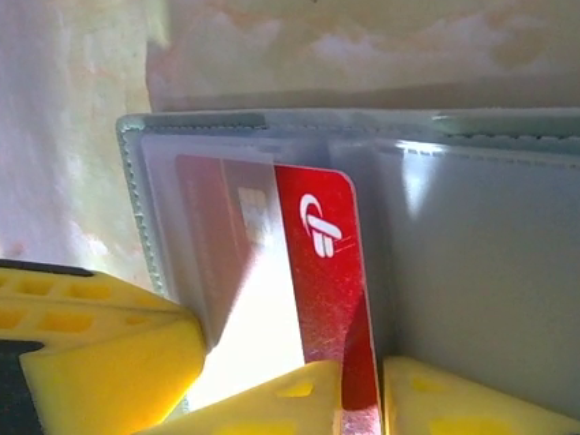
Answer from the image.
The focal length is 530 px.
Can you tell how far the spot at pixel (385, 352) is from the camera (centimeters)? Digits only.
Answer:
9.0
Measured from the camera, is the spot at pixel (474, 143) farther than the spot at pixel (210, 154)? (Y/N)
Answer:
N
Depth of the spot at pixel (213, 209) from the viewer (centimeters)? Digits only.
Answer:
11.4
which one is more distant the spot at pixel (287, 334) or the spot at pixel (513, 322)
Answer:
spot at pixel (287, 334)
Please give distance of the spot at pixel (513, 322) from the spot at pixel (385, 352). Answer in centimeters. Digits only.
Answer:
2.5
